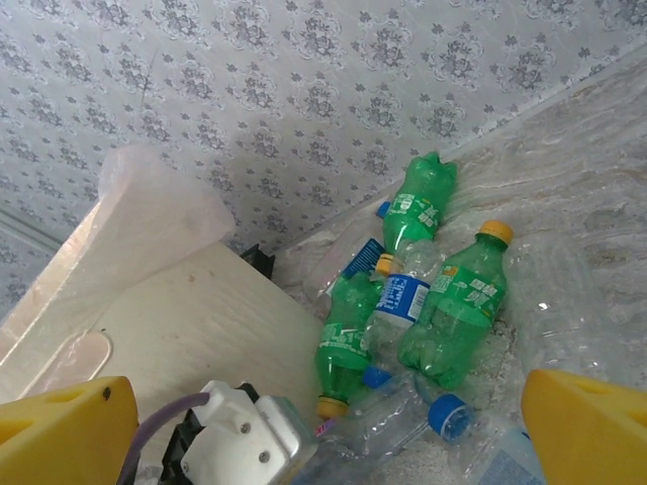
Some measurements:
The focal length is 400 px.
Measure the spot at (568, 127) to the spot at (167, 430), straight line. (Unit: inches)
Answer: 19.3
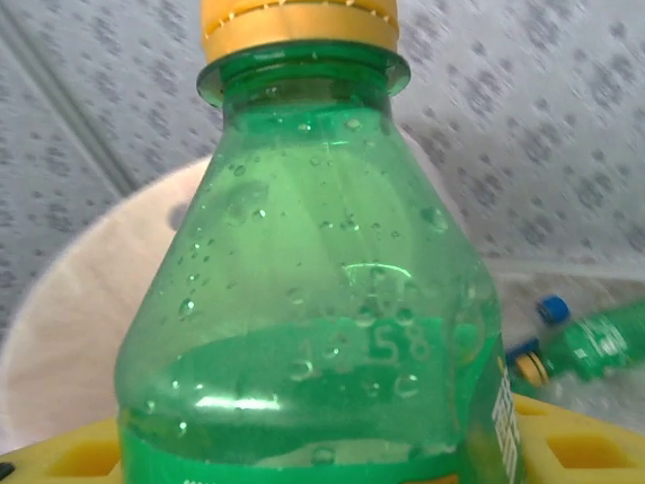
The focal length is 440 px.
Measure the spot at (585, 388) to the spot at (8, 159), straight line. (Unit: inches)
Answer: 30.8
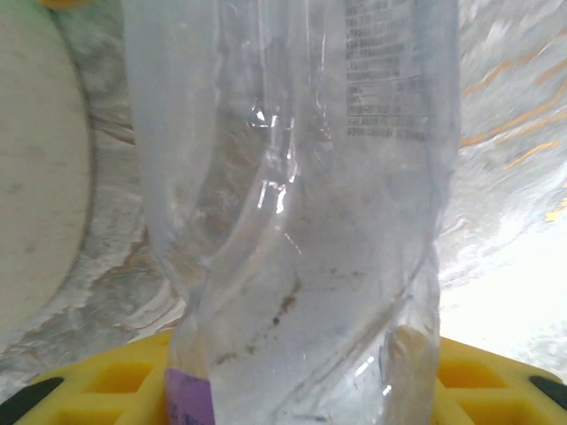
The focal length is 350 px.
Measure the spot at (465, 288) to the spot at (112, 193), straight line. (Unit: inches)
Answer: 6.3
